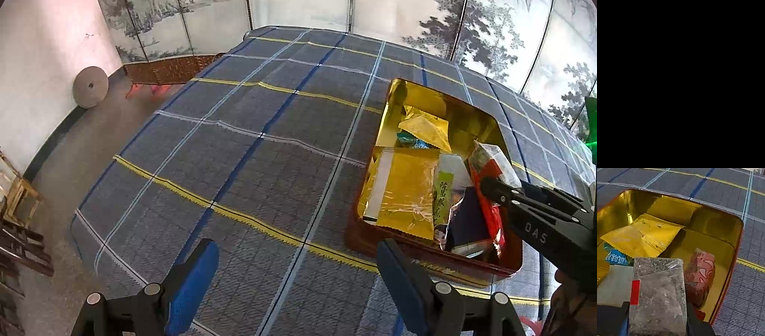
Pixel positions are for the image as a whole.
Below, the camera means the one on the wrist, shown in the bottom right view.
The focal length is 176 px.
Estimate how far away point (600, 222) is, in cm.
22.6
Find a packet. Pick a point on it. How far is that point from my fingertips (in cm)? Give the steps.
Where the fingertips would meet: pixel (657, 308), depth ≈ 12.9 cm
Packet: pixel (658, 291), depth ≈ 11.1 cm
Ahead = object depth - fingertip depth = 11.1 - 12.9 = -1.8 cm
Right of the fingertips ≈ 0.0 cm
Down from the fingertips ≈ -1.7 cm
Distance = sqrt(ahead^2 + right^2 + down^2) = sqrt((-1.8)^2 + 0.0^2 + (-1.7)^2) = 2.5 cm
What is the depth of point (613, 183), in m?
0.376
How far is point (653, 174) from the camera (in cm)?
38.8
